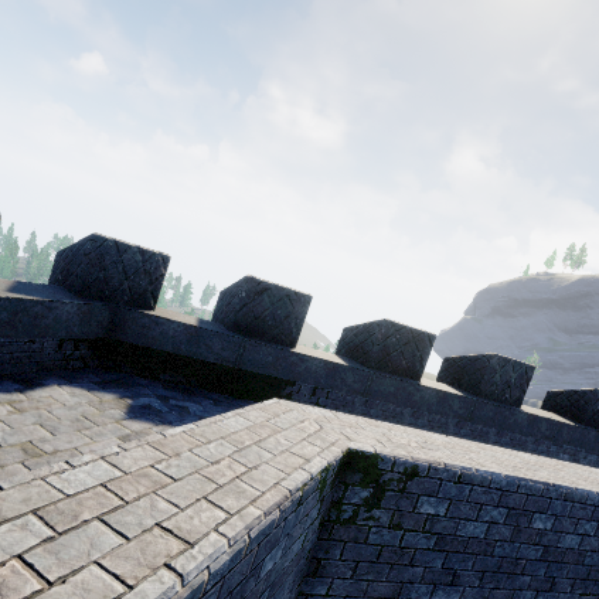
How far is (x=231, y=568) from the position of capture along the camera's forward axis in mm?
2124

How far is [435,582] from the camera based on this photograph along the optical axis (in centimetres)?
473

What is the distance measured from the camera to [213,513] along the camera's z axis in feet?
7.40

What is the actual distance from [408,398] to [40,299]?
6.93 metres

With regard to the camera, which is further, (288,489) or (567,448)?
(567,448)

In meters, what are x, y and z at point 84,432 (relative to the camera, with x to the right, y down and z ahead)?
(-2.36, 1.47, 4.73)

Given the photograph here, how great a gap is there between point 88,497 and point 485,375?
32.3 feet

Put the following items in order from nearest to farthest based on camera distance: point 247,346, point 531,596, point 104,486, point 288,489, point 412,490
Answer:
1. point 104,486
2. point 288,489
3. point 412,490
4. point 531,596
5. point 247,346

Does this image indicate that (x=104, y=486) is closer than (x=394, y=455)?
Yes

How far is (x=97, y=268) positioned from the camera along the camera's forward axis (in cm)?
656

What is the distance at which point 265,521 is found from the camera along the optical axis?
2.43m

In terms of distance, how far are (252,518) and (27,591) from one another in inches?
44.9

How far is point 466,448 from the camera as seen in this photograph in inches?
214

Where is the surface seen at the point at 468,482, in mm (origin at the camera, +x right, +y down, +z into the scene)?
(1676, 1854, 4654)

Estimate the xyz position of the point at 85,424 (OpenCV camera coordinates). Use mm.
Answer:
(-2419, 1418, 4892)

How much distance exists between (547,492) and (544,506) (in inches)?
6.7

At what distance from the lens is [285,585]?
11.2 feet

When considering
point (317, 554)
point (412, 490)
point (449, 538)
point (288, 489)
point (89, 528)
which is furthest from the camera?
point (449, 538)

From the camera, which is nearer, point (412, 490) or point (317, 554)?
point (317, 554)

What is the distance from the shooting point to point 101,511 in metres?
1.95

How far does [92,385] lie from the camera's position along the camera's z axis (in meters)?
6.09

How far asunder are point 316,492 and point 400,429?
215 cm

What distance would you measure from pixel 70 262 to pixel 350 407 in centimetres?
561
